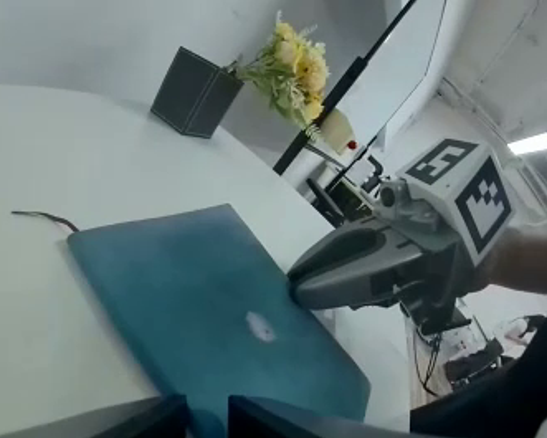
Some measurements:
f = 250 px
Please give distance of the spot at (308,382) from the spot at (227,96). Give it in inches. ~16.7 inches.
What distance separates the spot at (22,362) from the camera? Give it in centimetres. ~5.8 centimetres.
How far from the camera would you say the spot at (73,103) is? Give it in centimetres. ~25.9 centimetres.
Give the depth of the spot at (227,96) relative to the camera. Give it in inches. ~16.2 inches.
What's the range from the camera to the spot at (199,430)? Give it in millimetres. ~89 millimetres.
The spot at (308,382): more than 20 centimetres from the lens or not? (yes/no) No.
